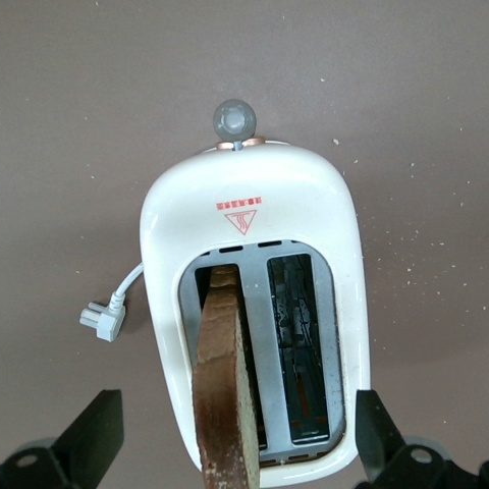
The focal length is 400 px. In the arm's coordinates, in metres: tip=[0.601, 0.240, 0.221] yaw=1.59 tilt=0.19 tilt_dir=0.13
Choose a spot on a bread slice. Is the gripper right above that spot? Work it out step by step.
Bread slice: at (226, 382)
Spot straight below the gripper: (241, 373)
Gap right in the picture ≈ -0.007 m
Gap up in the picture ≈ -0.001 m
Picture right, in the arm's axes = (cos(yaw), sin(yaw)) = (cos(1.59), sin(1.59)) = (-0.019, 1.000)
Picture up, in the arm's axes = (-sin(yaw), cos(yaw)) = (-1.000, -0.019)
Move = gap right × picture right + gap up × picture up = -0.007 × (-0.019, 1.000) + (-0.001) × (-1.000, -0.019) = (0.001, -0.007) m
New position = tip + move = (0.601, 0.240) + (0.001, -0.007) = (0.602, 0.233) m
Length of the move = √(0.001² + (-0.007)²) = 0.007 m
Lined up (within 0.02 m)? 0.007 < 0.02, so yes
